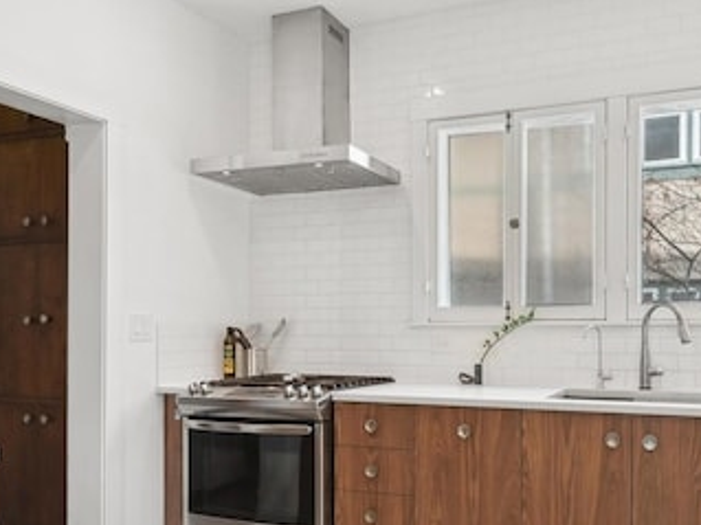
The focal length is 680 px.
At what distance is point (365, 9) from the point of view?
3765 mm

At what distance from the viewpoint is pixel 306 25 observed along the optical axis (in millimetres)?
3797

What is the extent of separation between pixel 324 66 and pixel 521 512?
245 centimetres

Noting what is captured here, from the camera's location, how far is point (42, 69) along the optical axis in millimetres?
3105

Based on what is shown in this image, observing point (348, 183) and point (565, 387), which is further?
point (348, 183)

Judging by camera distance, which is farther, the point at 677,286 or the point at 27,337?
the point at 27,337

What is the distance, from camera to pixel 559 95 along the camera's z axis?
3.30 meters

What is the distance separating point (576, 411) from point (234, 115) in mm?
2634

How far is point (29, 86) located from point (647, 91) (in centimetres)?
261

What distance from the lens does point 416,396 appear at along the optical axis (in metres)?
2.80

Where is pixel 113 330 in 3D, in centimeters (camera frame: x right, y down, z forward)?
(-103, 32, 331)

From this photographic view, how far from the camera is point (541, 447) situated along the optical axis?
99.3 inches

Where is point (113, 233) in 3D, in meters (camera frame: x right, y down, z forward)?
(-1.03, -0.11, 3.36)

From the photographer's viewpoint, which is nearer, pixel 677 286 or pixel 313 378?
pixel 677 286

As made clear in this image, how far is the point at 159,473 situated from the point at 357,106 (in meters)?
2.17

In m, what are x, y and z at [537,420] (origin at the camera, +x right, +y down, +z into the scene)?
(0.73, 0.62, 2.54)

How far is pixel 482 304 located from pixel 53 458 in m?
2.20

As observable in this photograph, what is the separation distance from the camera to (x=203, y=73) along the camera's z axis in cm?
395

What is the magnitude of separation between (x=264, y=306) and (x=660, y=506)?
2.49 metres

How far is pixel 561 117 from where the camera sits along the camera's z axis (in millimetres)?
3342

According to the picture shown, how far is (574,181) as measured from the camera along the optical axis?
3.28m
